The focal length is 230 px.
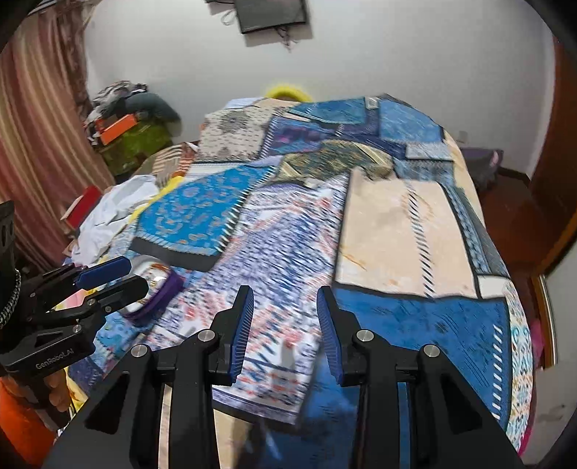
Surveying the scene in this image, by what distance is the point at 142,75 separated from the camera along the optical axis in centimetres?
117.9

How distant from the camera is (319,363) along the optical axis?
0.153 m

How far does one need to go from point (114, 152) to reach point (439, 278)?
1.905 meters

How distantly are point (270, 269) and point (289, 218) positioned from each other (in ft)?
0.229

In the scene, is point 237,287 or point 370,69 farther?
point 370,69

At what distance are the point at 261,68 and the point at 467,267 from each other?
148.9 centimetres

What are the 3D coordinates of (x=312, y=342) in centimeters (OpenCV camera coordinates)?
(2.0, 8.8, 16.8)

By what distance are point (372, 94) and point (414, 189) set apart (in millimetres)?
1209

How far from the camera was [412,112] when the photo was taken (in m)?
0.562

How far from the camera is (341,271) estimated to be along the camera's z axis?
216 millimetres

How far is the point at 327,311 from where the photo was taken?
0.315ft

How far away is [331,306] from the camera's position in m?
0.098

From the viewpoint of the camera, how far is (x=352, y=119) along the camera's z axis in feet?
2.104

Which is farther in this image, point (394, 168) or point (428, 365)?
point (394, 168)

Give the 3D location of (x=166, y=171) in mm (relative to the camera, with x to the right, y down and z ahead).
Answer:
(-592, -310, 957)

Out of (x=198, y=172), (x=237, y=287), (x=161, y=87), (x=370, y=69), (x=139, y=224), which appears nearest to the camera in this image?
(x=237, y=287)

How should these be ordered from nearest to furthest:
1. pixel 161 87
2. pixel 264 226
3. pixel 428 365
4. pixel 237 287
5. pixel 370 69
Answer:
pixel 428 365, pixel 237 287, pixel 264 226, pixel 370 69, pixel 161 87

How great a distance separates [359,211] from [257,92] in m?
1.388

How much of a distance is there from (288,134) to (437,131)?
45.2cm

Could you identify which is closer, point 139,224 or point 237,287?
point 237,287

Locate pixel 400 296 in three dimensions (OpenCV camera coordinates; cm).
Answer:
(10.7, 5.9, 19.1)

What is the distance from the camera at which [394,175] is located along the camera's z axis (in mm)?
393

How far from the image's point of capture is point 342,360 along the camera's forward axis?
0.220 feet
